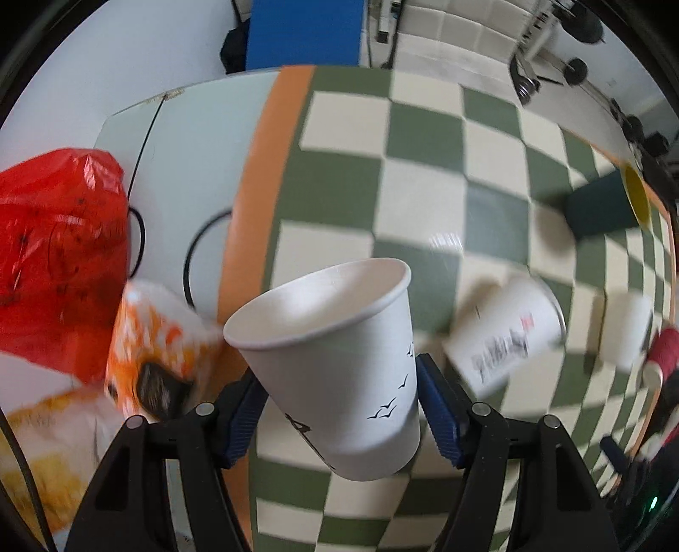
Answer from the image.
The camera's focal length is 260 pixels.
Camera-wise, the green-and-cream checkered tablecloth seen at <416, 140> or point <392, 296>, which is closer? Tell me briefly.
The closer one is point <392, 296>.
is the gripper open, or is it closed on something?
it's closed around a white paper cup.
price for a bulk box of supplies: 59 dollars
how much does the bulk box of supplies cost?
59 dollars
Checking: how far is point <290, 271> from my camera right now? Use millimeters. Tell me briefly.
Roughly 208mm.
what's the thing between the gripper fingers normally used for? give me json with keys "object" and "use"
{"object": "paper cup", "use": "holding drinks"}
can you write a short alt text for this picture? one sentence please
a robot gripper holds a white paper cup above a green and cream checkered surface with other cups lying on it.
